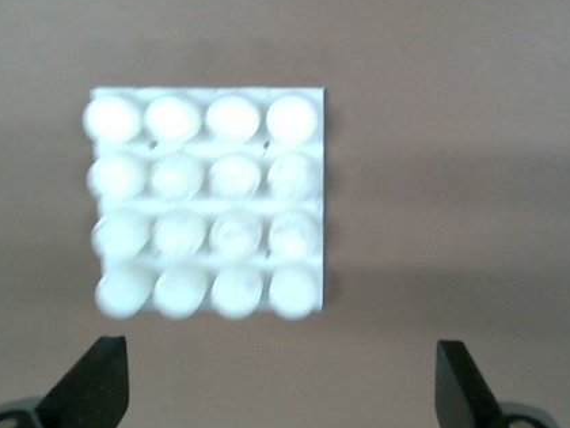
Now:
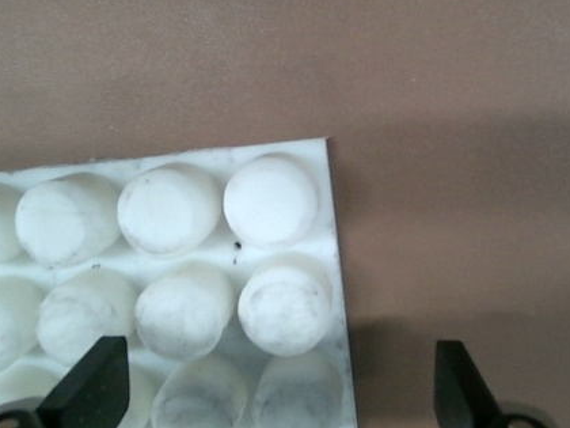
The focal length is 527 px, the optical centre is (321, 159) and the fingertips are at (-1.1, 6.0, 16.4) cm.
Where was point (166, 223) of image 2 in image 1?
[230, 126]
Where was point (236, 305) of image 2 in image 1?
[265, 175]
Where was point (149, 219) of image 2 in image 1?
[221, 122]
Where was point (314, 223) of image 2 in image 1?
[313, 135]
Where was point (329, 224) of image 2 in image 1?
[321, 137]
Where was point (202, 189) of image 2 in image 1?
[253, 109]
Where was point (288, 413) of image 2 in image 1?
[289, 235]
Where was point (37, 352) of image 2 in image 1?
[146, 193]
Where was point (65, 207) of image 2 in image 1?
[176, 110]
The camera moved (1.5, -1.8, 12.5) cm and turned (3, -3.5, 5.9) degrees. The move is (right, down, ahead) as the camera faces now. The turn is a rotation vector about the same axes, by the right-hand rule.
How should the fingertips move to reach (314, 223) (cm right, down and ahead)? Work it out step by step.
In image 1: (313, 135)
Lens distortion: small
With the camera's turn undone = (313, 135) rotated by (-3, 3.5, -5.9) degrees = (344, 162)
Parallax in y = 162 - 223 = -61 px
Pixels from centre = 162 - 159 = 3 px
Depth = (focal length * move down - pixels from centre * move ahead) / parallax = (527 * (-1.8) - 3 * 12.5) / (-61) = (-948.6 - 37.5) / (-61) = -986.1 / (-61) = 16.2 cm
Right of the camera = (x - centre x) * depth / focal length = (314 - 321) * 16.2 / 527 = -0.2 cm
Down from the camera = (y - centre y) * depth / focal length = (223 - 159) * 16.2 / 527 = 2.0 cm
From the fingertips = (right, down, depth) - fingertips = (-0.2, 2.0, 16.2) - (-1.1, 6.0, 16.4) = (0.9, -4.0, -0.2) cm
Between the fingers? no
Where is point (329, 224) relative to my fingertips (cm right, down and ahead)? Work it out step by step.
In image 1: (321, 137)
Lens distortion: small
With the camera's turn undone = (321, 137) rotated by (-3, 3.5, -5.9) degrees = (352, 163)
Parallax in y = 163 - 224 = -61 px
Pixels from centre = 163 - 159 = 4 px
Depth = (focal length * move down - pixels from centre * move ahead) / parallax = (527 * (-1.8) - 4 * 12.5) / (-61) = (-948.6 - 50) / (-61) = -998.6 / (-61) = 16.4 cm
Right of the camera = (x - centre x) * depth / focal length = (329 - 321) * 16.4 / 527 = 0.2 cm
Down from the camera = (y - centre y) * depth / focal length = (224 - 159) * 16.4 / 527 = 2.0 cm
From the fingertips = (right, down, depth) - fingertips = (0.2, 2.0, 16.4) - (-1.1, 6.0, 16.4) = (1.3, -4.0, 0.0) cm
Between the fingers? no
